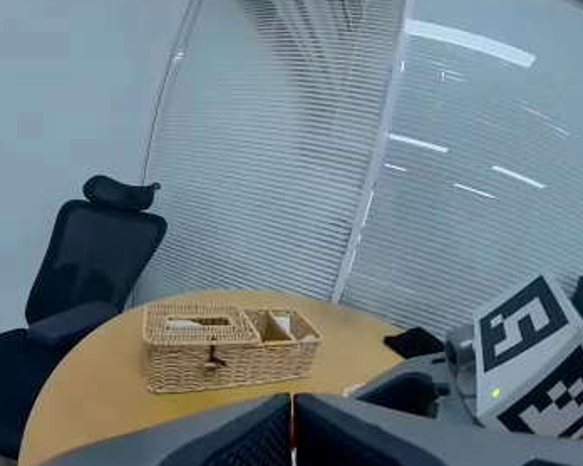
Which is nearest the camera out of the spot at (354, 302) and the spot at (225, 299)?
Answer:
The spot at (225, 299).
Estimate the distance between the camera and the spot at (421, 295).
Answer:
About 80.3 centimetres.
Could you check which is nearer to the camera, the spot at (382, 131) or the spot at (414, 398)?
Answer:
The spot at (414, 398).
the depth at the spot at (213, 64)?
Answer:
About 106.2 centimetres.
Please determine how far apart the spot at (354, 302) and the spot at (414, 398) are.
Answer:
About 73.1 centimetres.
